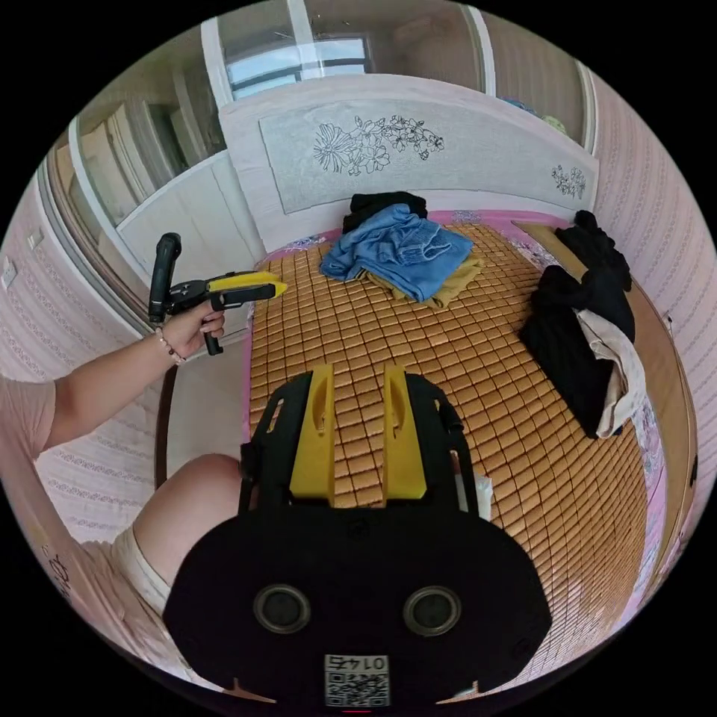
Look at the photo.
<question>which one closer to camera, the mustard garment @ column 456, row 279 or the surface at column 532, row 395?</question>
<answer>The surface at column 532, row 395</answer>
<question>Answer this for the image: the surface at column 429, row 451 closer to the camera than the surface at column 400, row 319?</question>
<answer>Yes</answer>
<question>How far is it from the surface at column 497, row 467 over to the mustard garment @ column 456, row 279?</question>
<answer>364 millimeters</answer>
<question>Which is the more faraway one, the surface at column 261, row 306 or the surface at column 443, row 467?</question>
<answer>The surface at column 261, row 306</answer>
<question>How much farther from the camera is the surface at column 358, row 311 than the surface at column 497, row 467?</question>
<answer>160 millimeters</answer>
